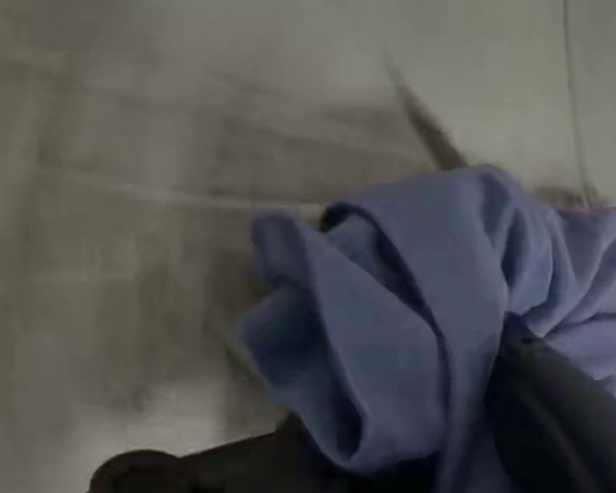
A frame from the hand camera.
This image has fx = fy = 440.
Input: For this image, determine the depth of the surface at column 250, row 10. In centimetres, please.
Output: 9.6
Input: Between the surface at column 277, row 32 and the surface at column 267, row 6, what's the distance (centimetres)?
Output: 0.7
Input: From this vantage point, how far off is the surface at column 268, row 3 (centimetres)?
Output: 9.8
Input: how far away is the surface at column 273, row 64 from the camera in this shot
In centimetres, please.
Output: 10.3
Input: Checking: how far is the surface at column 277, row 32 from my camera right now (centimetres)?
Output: 10.2
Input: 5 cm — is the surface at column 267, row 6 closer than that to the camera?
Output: No.
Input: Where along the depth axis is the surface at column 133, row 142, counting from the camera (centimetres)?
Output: 9.1
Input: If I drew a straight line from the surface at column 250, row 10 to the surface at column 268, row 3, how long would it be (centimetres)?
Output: 0.6
